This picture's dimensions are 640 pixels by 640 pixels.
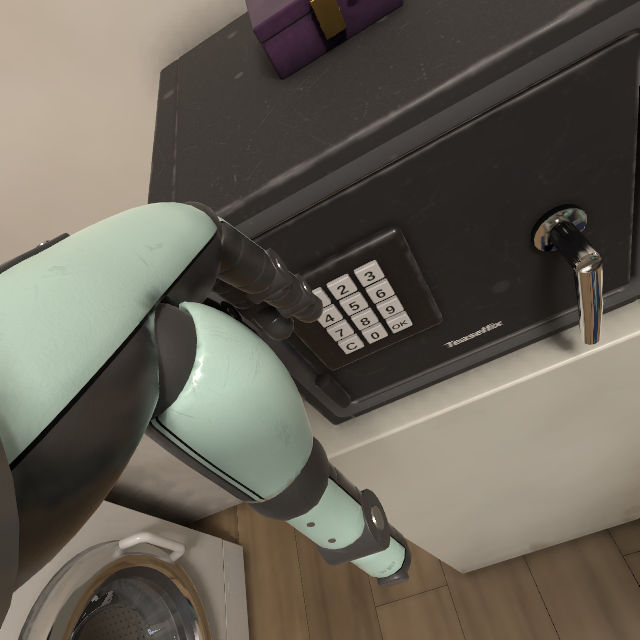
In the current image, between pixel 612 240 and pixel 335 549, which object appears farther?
pixel 612 240

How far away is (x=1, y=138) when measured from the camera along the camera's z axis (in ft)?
1.796

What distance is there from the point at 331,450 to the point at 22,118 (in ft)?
1.669

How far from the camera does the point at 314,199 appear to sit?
0.966ft

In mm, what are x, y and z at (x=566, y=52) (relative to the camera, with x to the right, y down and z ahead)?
(133, -144, 254)

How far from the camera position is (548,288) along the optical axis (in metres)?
0.409

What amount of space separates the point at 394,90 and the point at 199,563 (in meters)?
1.202

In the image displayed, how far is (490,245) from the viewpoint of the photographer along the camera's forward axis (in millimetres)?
357

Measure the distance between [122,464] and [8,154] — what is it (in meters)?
0.636

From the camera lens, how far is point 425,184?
11.99 inches

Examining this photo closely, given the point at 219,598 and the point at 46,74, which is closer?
the point at 46,74

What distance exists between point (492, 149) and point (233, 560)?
1.303 metres

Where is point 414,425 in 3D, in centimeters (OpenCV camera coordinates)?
(9.7, 10.8, 48.5)

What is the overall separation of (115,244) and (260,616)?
1.411 meters

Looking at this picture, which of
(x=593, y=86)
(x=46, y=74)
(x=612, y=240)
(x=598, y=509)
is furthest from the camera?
(x=598, y=509)

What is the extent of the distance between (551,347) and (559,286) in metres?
0.078

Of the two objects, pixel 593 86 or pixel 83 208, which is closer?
pixel 593 86

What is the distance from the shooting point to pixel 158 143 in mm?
395

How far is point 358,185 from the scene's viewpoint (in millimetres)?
297

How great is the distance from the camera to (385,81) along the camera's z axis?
28.5cm

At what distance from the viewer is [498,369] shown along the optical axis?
0.473m

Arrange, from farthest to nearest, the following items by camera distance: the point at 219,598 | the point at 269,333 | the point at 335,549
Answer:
the point at 219,598 → the point at 269,333 → the point at 335,549

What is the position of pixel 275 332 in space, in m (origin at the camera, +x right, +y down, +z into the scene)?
(-0.021, 0.006, 0.218)
